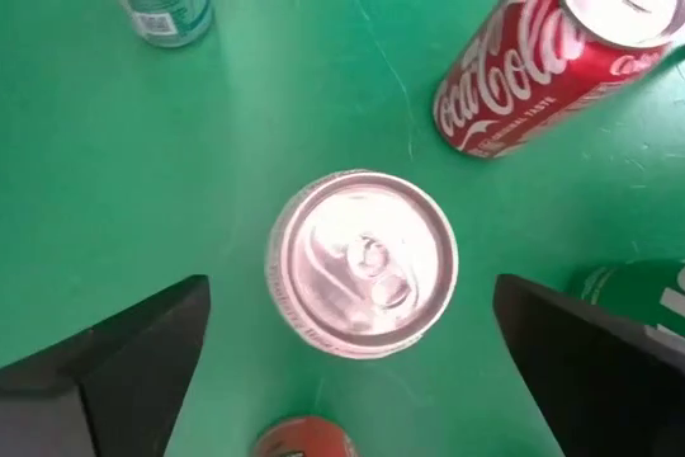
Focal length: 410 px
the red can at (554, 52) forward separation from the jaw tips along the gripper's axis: 74 millimeters
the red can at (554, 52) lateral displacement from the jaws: right by 78 millimeters
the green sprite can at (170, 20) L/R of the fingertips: left
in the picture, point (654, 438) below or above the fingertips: below
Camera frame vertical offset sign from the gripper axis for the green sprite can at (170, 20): up
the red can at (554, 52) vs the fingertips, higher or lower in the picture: higher
